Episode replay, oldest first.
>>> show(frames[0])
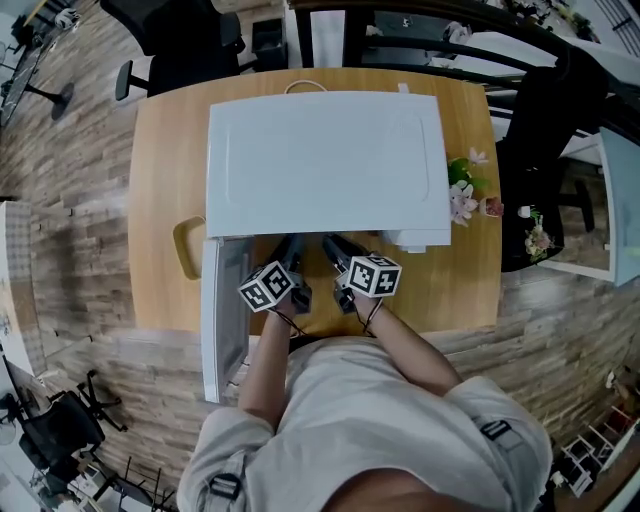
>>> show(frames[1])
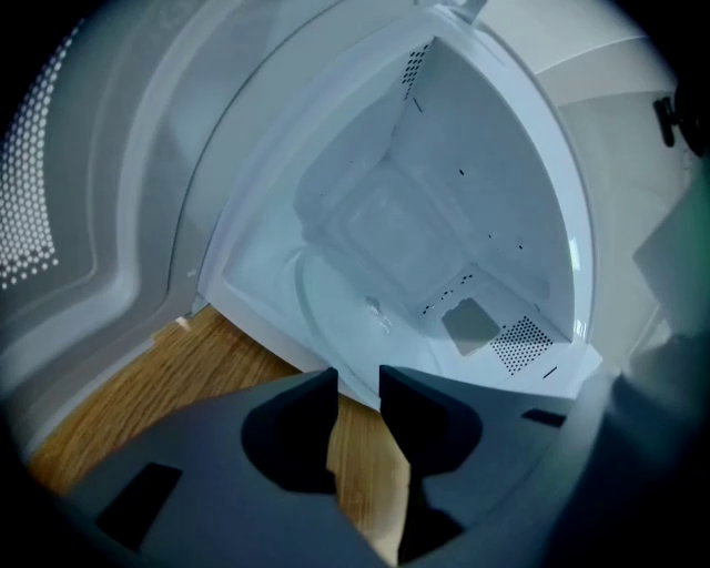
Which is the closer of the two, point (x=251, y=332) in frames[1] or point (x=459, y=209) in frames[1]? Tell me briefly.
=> Going with point (x=251, y=332) in frames[1].
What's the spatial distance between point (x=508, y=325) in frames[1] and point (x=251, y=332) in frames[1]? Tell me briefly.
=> Roughly 292 mm in a straight line.
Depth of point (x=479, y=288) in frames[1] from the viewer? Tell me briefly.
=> Around 261 mm.
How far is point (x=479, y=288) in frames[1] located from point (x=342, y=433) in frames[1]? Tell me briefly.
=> Roughly 301 mm in a straight line.
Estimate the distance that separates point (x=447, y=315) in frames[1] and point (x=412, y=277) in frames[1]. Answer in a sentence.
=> That's roughly 107 mm.
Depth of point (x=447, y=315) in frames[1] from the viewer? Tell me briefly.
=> About 286 mm from the camera.
